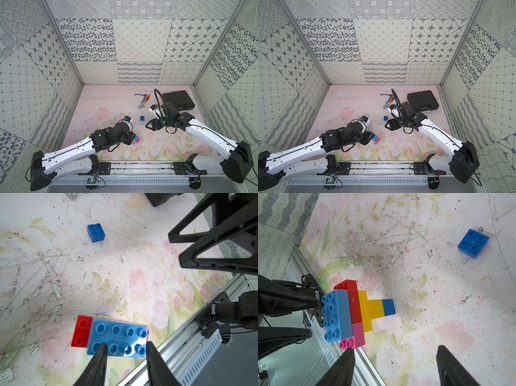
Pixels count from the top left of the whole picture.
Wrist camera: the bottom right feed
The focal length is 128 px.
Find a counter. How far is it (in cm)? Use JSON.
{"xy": [470, 307], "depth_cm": 21.0}
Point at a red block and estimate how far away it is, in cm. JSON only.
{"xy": [351, 311], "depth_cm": 17.9}
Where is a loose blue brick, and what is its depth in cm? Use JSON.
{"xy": [473, 243], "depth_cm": 20.0}
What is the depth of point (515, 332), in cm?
17.9
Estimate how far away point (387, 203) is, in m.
0.32
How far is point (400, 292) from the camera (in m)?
0.28
